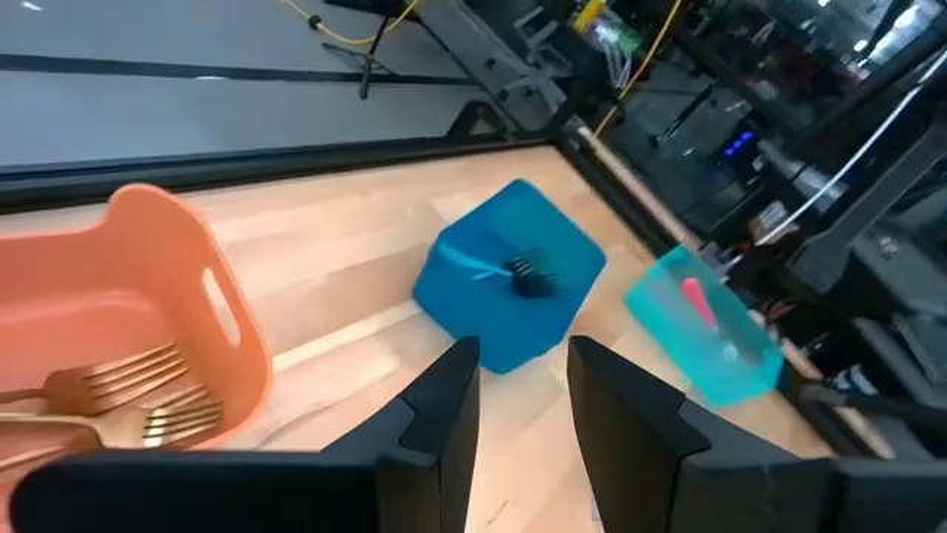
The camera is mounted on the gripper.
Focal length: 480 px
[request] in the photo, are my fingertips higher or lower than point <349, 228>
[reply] Lower
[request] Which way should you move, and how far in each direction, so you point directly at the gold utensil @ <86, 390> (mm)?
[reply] Left: 207 mm and down: 82 mm
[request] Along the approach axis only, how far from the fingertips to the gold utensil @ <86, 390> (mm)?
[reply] 106 mm
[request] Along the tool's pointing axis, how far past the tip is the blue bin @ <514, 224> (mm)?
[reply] 416 mm
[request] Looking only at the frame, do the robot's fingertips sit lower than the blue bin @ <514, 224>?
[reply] Yes
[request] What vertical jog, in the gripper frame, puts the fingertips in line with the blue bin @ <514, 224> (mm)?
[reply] Down: 76 mm
